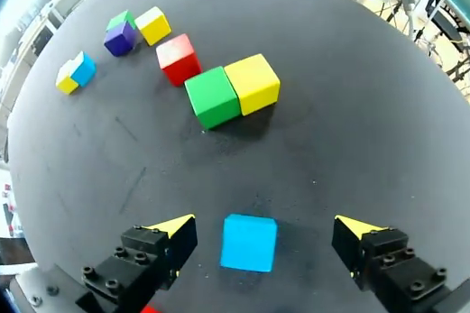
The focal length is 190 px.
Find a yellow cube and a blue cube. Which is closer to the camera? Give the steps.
Yellow cube: at (253, 82), depth ~ 12.4 cm
Blue cube: at (248, 243), depth ~ 9.9 cm
Depths: 9.9 < 12.4
Closer: blue cube
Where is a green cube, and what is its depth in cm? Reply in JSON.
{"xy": [212, 96], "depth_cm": 12.1}
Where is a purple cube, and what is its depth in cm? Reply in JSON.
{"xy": [121, 37], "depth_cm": 14.2}
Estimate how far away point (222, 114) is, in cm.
13.4
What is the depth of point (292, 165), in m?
0.141
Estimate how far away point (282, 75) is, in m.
0.160
